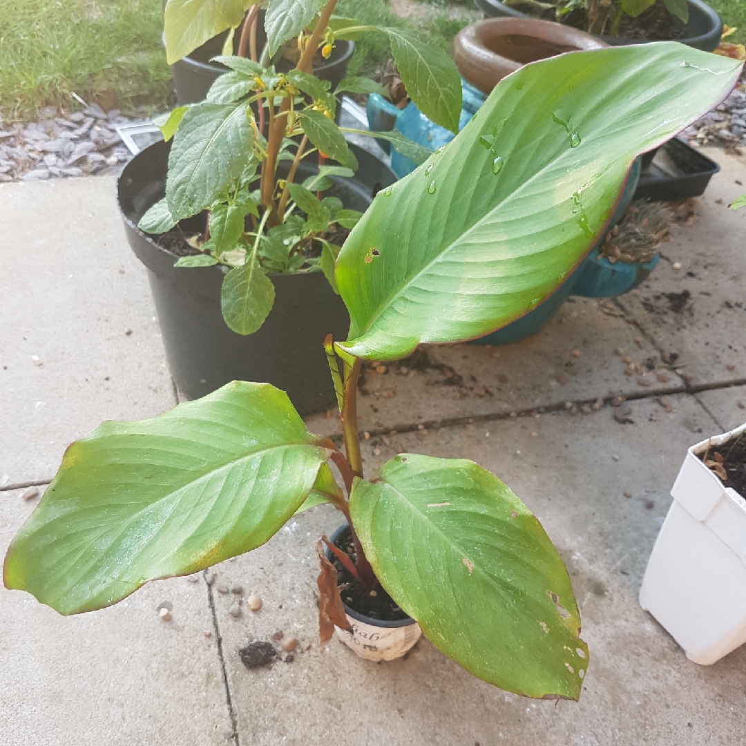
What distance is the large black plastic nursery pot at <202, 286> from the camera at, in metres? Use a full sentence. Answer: The estimated depth of the large black plastic nursery pot at <202, 286> from the camera is 1.057 metres.
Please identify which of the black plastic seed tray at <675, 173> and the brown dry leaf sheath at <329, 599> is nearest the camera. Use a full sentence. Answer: In the depth comparison of the black plastic seed tray at <675, 173> and the brown dry leaf sheath at <329, 599>, the closer one is the brown dry leaf sheath.
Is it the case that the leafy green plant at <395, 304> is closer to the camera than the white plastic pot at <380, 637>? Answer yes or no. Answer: yes
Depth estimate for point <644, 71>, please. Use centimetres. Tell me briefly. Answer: The depth of point <644, 71> is 70.3 centimetres.
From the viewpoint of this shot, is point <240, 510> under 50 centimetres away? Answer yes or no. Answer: no
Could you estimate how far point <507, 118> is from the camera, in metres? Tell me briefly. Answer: Looking through the camera, point <507, 118> is about 0.735 metres away.
